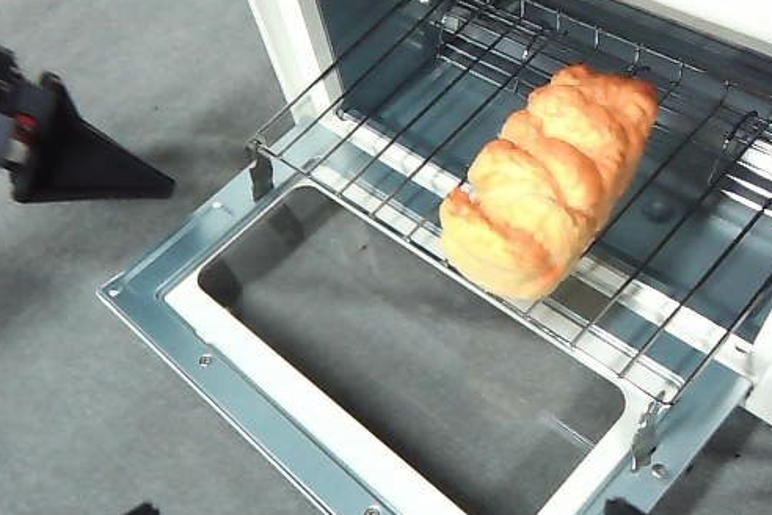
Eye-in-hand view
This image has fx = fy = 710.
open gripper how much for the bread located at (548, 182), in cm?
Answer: 5 cm
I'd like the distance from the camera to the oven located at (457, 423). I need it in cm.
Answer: 37 cm
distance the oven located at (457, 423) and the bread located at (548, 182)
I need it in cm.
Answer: 14 cm
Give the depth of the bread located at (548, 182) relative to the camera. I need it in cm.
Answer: 27 cm
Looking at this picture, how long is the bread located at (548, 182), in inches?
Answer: 4 in
